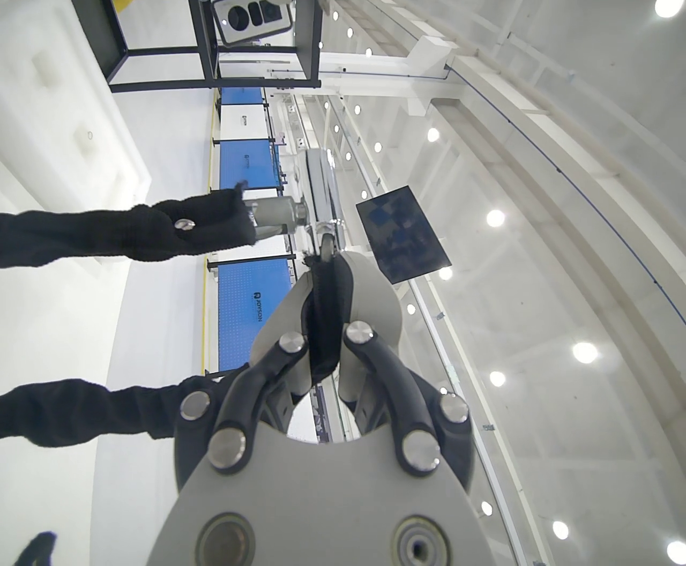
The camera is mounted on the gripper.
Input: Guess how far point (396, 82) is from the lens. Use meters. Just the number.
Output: 4.044
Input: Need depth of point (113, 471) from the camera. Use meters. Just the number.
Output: 1.117
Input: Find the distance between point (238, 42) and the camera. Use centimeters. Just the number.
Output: 22.4
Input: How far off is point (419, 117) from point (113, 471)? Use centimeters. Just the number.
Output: 572.3
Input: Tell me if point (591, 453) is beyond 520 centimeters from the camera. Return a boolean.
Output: False
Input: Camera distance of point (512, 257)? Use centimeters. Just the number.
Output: 351.2
